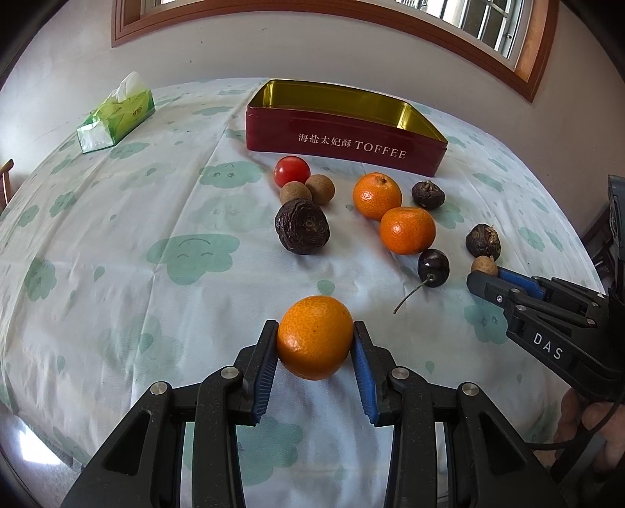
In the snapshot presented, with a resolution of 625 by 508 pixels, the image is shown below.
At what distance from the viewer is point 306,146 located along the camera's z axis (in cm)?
23.7

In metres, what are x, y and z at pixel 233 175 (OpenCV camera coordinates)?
(-0.077, -0.085, 0.209)

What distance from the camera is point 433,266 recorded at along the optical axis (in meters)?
0.15

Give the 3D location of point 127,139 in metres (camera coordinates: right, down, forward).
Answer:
(-0.291, -0.195, 0.250)

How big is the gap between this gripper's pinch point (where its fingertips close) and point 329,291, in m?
0.03

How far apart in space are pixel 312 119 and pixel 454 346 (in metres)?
0.24

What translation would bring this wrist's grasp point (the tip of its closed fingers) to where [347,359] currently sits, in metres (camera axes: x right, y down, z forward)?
(0.019, 0.018, -0.005)

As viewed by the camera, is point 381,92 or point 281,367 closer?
point 281,367

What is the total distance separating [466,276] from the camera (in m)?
0.18

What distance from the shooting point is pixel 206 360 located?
0.12 meters

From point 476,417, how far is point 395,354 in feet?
0.27

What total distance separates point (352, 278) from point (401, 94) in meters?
0.74

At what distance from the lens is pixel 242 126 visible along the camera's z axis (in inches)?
10.97

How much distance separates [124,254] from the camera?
143 mm

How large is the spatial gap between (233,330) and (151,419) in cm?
8.1

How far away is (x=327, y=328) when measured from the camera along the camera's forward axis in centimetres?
10.1

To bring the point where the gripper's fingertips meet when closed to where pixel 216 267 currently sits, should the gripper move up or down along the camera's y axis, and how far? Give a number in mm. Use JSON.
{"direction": "up", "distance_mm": 33}

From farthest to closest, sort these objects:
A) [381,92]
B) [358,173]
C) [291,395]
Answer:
[381,92]
[358,173]
[291,395]

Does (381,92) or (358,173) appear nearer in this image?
(358,173)

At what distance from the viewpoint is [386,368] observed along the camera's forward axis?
80mm

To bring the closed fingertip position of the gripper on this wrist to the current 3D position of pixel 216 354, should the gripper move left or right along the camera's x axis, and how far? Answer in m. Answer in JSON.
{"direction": "left", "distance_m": 0.053}

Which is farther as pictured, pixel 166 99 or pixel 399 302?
pixel 166 99

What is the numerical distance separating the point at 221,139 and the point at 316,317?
25.7cm

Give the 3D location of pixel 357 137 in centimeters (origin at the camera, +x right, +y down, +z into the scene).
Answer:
(4.6, -13.3, 22.5)

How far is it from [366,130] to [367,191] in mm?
92

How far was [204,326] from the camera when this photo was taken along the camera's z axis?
12.6cm

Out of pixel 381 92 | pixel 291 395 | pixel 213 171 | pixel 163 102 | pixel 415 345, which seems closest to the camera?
pixel 291 395
